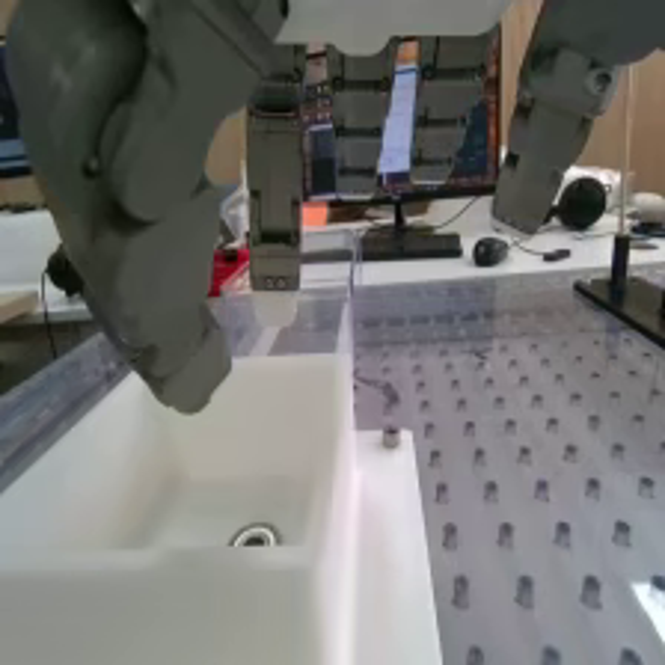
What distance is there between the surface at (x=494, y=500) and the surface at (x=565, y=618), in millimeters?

55 mm

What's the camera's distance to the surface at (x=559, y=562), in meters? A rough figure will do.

0.17 m

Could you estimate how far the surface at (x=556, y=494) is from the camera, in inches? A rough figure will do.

8 in

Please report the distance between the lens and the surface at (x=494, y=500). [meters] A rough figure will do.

0.20 m

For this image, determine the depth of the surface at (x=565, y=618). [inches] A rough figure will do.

6 in

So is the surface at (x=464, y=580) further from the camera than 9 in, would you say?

no

